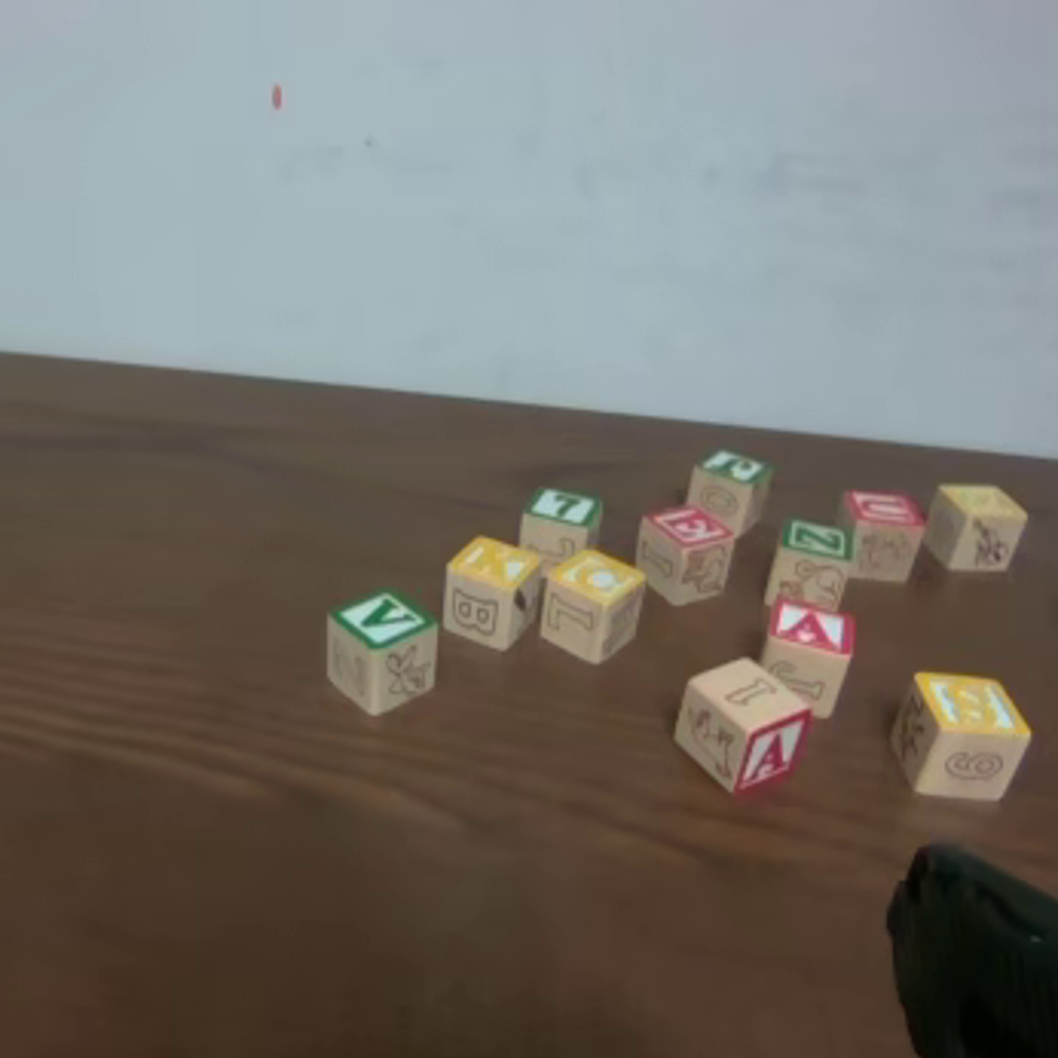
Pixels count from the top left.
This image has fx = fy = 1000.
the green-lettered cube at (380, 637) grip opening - 4.0cm
